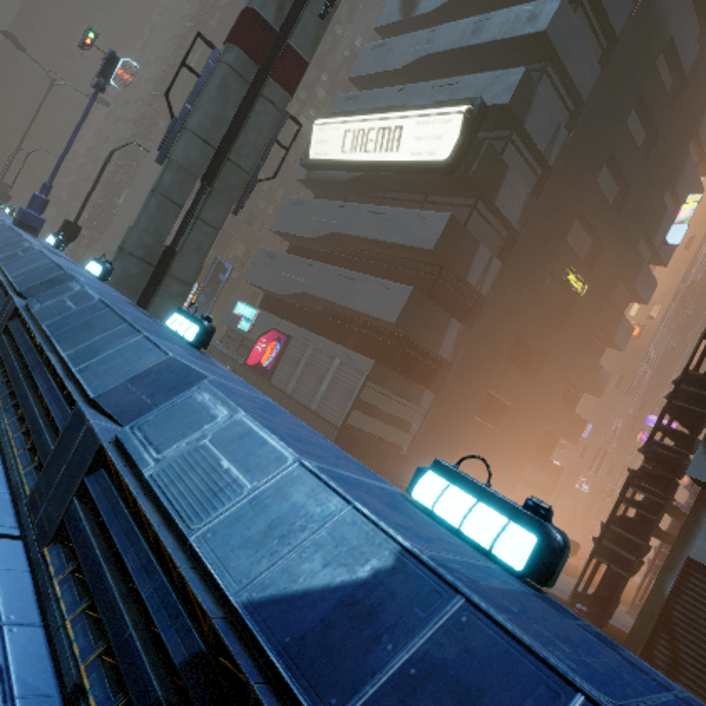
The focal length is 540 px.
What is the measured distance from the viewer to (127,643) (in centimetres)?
337

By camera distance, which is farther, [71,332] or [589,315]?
[589,315]

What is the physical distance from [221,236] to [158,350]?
128 feet

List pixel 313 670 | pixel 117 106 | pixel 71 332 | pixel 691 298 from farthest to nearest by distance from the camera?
1. pixel 117 106
2. pixel 691 298
3. pixel 71 332
4. pixel 313 670

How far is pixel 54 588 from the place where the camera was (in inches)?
175

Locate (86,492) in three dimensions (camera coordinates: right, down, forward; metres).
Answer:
(-2.40, 1.27, 4.84)

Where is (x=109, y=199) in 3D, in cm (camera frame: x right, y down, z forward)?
(-2359, -1477, 5313)

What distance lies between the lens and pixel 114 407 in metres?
5.56

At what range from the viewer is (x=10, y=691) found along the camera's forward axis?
348 centimetres

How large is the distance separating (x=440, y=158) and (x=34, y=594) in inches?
775

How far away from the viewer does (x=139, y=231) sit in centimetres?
1425

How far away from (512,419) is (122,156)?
164ft

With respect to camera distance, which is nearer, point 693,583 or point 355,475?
point 355,475

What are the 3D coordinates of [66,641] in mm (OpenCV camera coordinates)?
(-2110, 2132, 3908)

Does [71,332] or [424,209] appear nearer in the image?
[71,332]

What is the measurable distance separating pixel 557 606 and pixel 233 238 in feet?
142

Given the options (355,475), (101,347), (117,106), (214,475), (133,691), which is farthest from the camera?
(117,106)

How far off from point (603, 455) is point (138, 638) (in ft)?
144

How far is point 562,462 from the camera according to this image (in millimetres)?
41004

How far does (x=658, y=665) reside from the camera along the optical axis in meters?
11.2

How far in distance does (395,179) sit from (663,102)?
1392cm

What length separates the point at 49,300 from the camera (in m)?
9.07

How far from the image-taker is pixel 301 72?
51.4 feet
